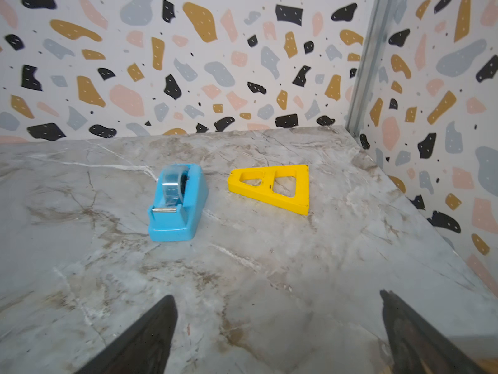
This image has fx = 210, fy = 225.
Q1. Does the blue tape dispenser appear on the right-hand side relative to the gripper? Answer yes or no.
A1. No

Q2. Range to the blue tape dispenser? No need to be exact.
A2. 265 mm

